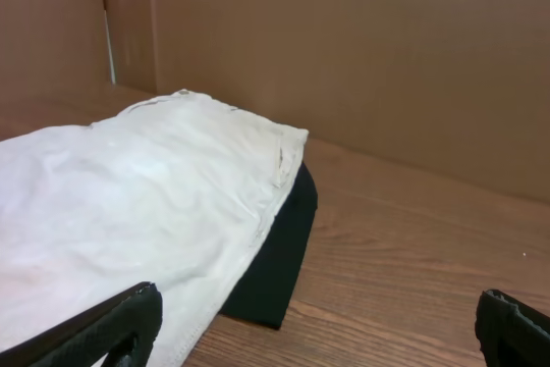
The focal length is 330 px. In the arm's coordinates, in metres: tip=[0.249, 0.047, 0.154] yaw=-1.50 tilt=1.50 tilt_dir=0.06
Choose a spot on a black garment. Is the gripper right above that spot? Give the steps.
Black garment: at (256, 304)
Where the gripper would land: below the image
Gap right in the image: about -0.020 m
Gap up in the image: about 0.129 m
Image right, in the arm's axes = (cos(yaw), sin(yaw)) = (cos(-1.50), sin(-1.50)) = (0.071, -0.997)
Image up, in the arm's axes = (-sin(yaw), cos(yaw)) = (0.997, 0.071)
Move = gap right * image right + gap up * image up = -0.020 * (0.071, -0.997) + 0.129 * (0.997, 0.071) = (0.127, 0.029) m
Target = tip + move = (0.249, 0.047) + (0.127, 0.029) = (0.376, 0.076) m
Distance to move = sqrt(0.127^2 + 0.029^2) = 0.130 m
Lined up (within 0.02 m)? 0.130 >= 0.02, so no
